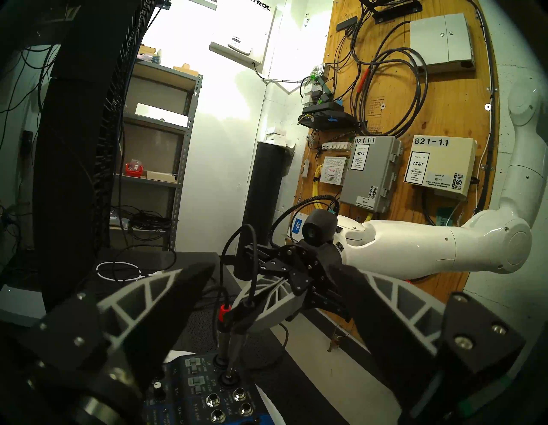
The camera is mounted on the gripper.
Judging by eye, pixel (297, 321) is 140.4 centimetres from the camera.
The front-to-back separation from pixel (475, 254) back to pixel (369, 66) is 83.2 centimetres.
The photo places pixel (331, 112) at a depth of 115.2 centimetres.
Pixel (265, 74) has a depth from the camera of 184.5 centimetres.
The range offset of pixel (432, 82) beyond pixel (102, 120) is 48.2 centimetres.
The distance from pixel (369, 66) to pixel (475, 254) is 128.8 centimetres.
Pixel (102, 120) and pixel (331, 112) sit about 110.3 centimetres from each other.
